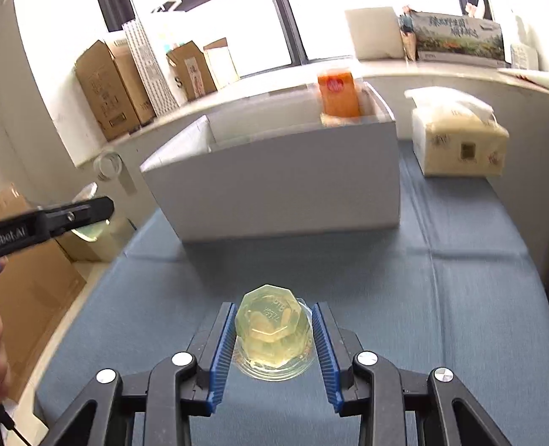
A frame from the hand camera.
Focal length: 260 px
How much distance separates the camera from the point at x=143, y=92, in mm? about 764 mm
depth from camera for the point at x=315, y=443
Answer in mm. about 124 mm
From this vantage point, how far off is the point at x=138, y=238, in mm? about 403 mm
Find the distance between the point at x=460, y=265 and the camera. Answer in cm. about 19.8 cm
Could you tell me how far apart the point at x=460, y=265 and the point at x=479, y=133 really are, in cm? about 19.3 cm
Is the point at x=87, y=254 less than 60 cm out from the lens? no
